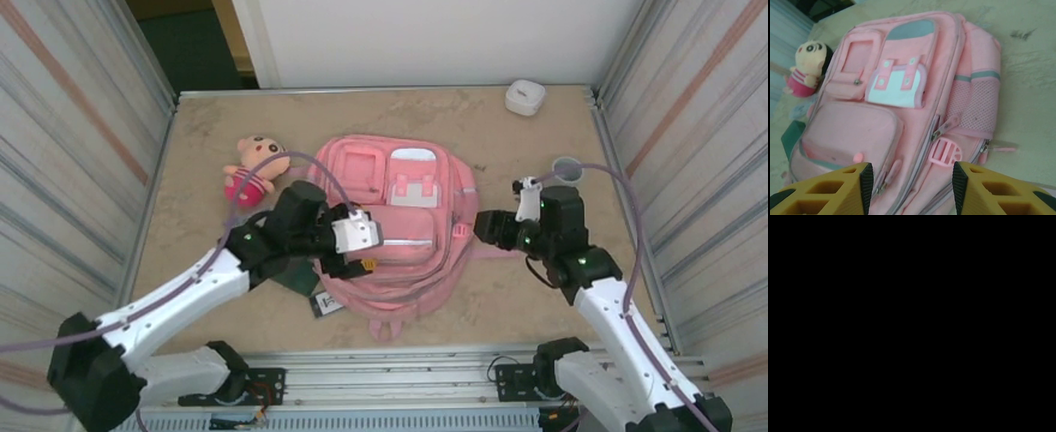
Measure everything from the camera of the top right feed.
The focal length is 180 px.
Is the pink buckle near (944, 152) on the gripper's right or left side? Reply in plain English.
Right, I think.

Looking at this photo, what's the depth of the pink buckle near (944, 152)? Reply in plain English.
21.2 centimetres.

